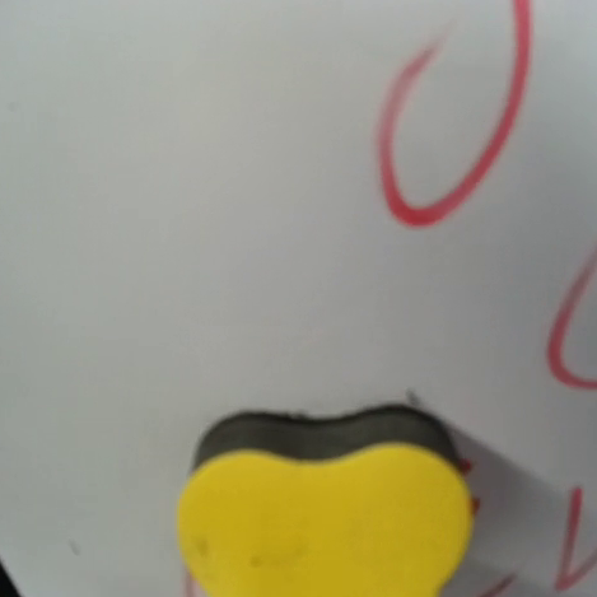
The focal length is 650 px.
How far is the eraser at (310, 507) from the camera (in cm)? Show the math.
Real span ≈ 3.6 cm
Edges: (178, 507), (472, 507)
Span in the image = 472 - 178 = 294 px
Depth = focal length · real span / span in the image = 650 · 3.6 / 294 = 8.0 cm
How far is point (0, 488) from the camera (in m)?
0.093
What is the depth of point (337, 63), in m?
0.079
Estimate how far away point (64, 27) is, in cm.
7.5
